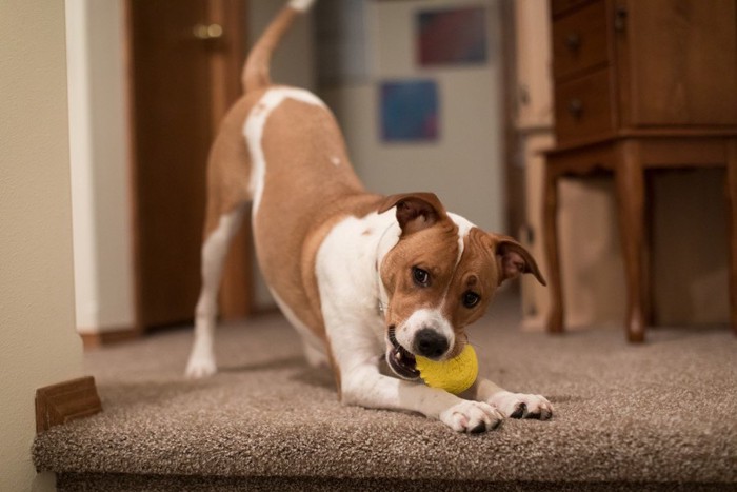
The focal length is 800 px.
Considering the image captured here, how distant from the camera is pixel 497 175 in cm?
654

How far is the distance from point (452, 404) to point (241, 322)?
3187mm

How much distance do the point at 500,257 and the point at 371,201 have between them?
1.38 ft

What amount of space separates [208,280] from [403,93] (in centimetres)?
401

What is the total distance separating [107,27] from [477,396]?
9.14ft

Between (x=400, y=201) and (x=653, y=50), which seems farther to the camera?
(x=653, y=50)

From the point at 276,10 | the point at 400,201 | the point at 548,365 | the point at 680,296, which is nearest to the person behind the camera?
the point at 400,201

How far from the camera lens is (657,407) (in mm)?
1715

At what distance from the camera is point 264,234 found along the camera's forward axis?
244 centimetres

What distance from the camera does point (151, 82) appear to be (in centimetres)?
421

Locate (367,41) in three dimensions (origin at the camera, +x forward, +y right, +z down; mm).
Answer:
(6559, -4, -1672)

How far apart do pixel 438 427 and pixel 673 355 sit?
1.16 metres

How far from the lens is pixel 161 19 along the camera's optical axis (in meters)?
4.27

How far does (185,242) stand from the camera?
450cm

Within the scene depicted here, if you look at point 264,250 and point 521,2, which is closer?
point 264,250

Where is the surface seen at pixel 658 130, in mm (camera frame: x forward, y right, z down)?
(2809, 1017, -406)

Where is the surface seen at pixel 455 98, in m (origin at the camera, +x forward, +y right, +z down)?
(6.50, 0.70, -1.20)

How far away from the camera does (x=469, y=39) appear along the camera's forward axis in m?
6.44

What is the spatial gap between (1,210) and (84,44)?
211cm

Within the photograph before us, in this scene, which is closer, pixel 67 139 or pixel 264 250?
pixel 67 139

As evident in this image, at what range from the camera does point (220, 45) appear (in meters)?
4.74

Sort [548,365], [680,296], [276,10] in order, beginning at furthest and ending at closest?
[276,10] → [680,296] → [548,365]

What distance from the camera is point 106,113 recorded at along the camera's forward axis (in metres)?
3.75
